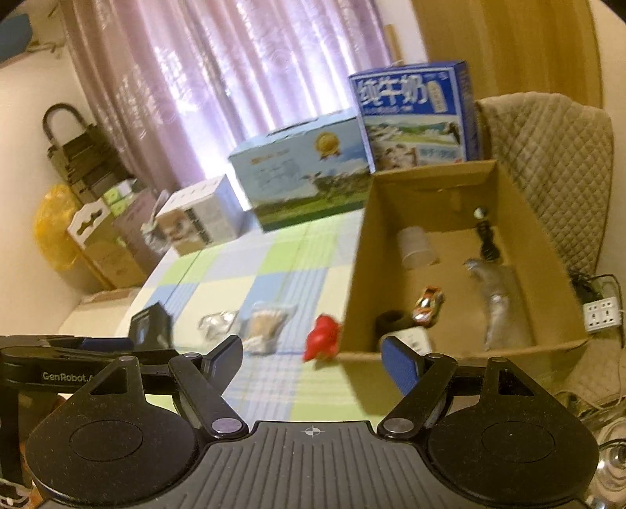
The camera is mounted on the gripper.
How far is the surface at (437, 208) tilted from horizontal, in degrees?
89°
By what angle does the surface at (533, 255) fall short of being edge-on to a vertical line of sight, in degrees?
1°
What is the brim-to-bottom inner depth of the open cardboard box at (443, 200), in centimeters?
12.8 cm
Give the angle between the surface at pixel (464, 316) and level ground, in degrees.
1°
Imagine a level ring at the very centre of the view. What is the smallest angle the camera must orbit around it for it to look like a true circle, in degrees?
55°
